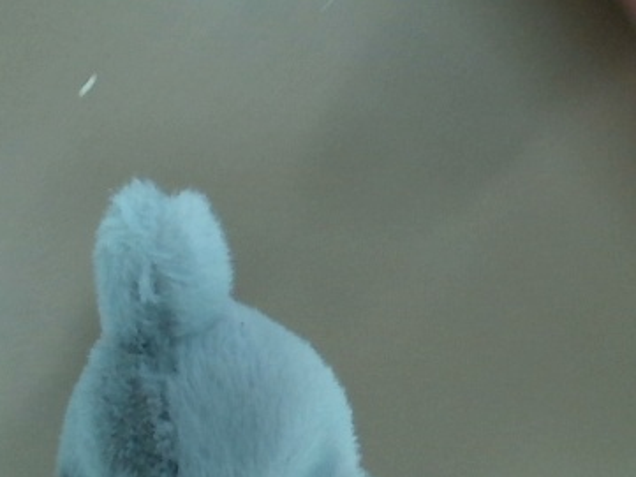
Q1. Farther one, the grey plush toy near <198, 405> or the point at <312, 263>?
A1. the point at <312, 263>

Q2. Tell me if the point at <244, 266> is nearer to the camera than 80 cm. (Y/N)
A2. Y

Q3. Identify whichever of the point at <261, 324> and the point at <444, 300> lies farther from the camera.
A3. the point at <444, 300>

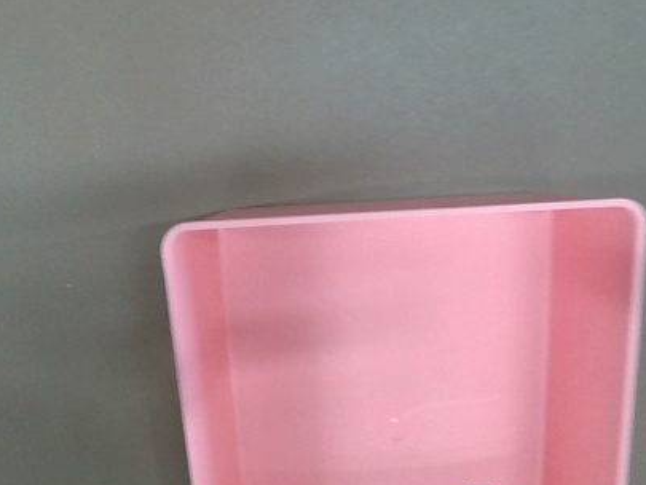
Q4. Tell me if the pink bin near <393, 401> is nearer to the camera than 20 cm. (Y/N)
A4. N

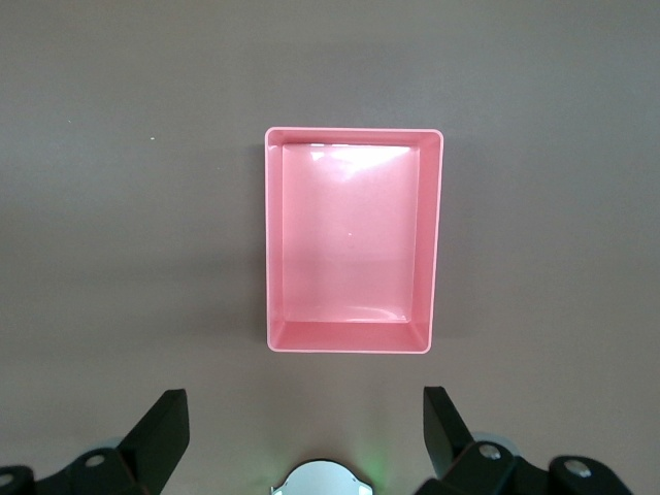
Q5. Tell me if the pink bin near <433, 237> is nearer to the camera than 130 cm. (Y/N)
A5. Y

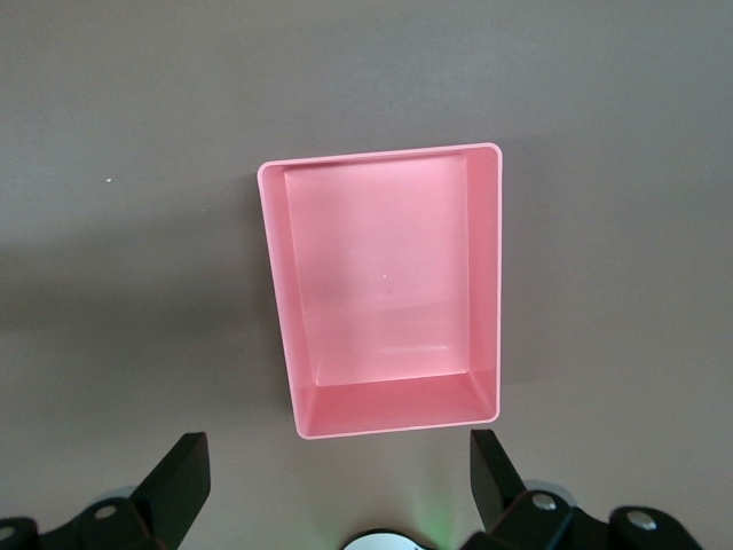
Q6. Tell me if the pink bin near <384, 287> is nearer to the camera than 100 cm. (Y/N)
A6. Y

